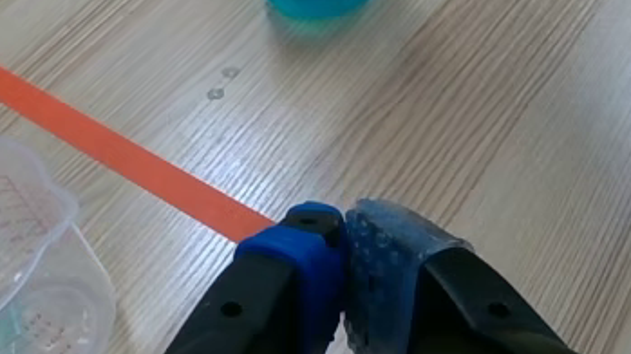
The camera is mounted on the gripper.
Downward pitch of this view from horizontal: 54 deg
